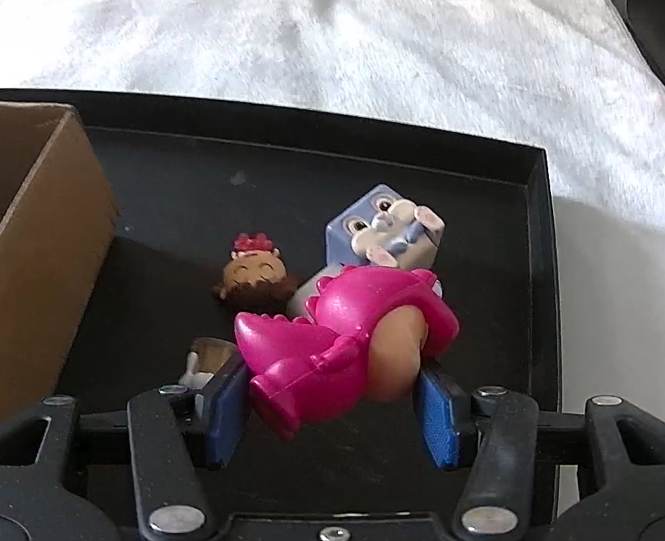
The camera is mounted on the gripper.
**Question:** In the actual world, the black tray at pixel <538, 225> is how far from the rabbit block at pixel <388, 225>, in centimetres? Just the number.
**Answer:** 9.2

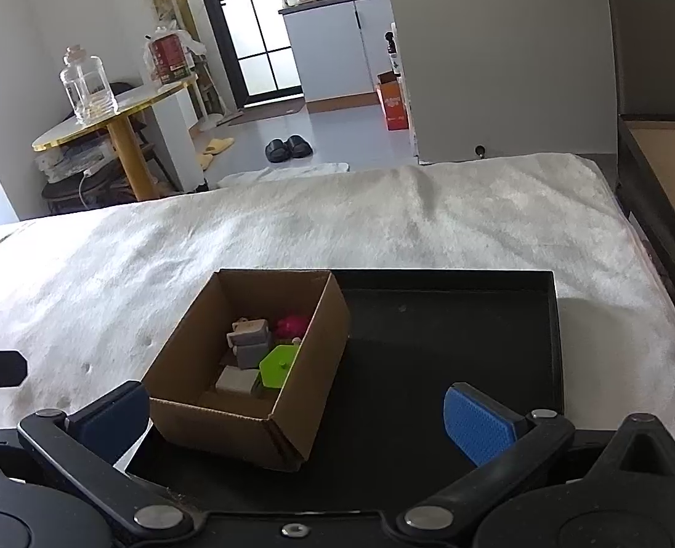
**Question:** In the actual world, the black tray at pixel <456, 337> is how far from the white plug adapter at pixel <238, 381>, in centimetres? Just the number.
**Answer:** 23.8

